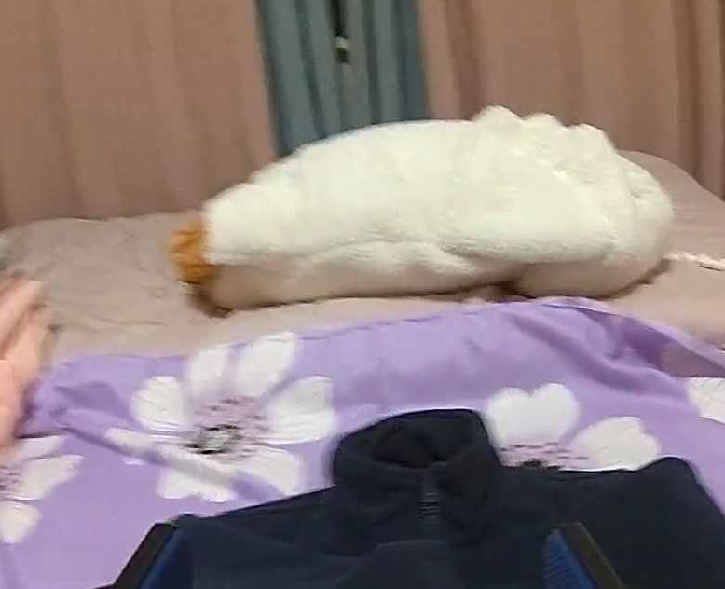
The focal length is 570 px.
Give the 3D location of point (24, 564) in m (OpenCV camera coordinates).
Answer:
(-0.279, 0.208, 0.369)

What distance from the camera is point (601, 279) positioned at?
0.542 meters

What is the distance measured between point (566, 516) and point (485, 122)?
0.426 metres

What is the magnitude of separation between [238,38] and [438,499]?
1.105 meters

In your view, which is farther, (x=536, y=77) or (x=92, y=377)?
(x=536, y=77)

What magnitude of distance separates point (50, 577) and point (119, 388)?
0.238 m

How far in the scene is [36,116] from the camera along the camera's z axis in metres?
1.204

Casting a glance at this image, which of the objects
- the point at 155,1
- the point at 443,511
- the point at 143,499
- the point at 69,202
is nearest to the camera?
the point at 443,511

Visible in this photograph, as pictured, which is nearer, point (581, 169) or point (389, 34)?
point (581, 169)

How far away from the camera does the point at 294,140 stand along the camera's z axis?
121.5 centimetres

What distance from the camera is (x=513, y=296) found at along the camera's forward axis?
1.846 feet

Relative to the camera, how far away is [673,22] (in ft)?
3.530

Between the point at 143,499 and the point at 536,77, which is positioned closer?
the point at 143,499

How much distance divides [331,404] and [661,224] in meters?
0.402

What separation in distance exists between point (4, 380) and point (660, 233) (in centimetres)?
75.1

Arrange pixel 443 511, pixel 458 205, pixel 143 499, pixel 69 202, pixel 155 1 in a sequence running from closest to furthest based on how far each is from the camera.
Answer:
pixel 443 511
pixel 143 499
pixel 458 205
pixel 155 1
pixel 69 202

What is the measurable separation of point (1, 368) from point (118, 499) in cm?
25.8

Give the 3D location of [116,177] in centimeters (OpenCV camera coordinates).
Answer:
(-58.6, -29.6, 126.9)

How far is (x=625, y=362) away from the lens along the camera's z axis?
0.492 metres

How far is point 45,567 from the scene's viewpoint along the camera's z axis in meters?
0.367

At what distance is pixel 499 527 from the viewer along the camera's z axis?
347 millimetres

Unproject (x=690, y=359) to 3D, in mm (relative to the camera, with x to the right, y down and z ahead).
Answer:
(305, 51, 470)

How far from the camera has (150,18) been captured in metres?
1.133
